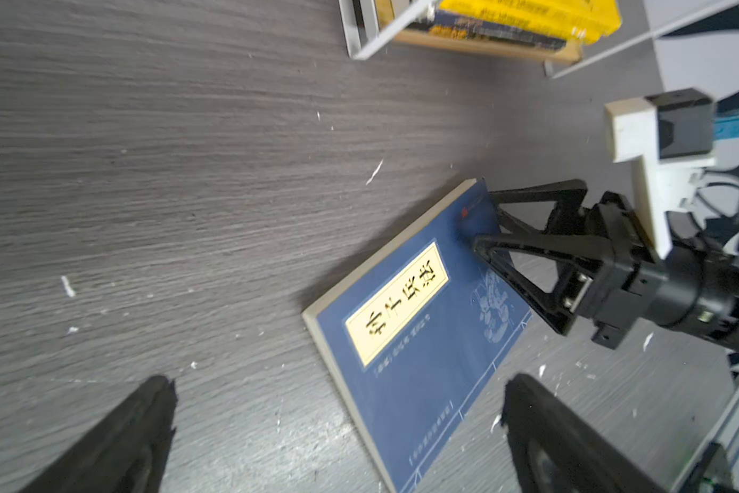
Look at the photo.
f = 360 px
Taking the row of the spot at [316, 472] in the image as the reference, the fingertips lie above it.
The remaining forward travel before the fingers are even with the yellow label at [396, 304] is 12.2 centimetres.
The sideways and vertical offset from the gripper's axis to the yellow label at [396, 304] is 4.2 centimetres right and 8.2 centimetres down.
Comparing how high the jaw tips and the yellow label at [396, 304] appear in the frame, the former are lower.
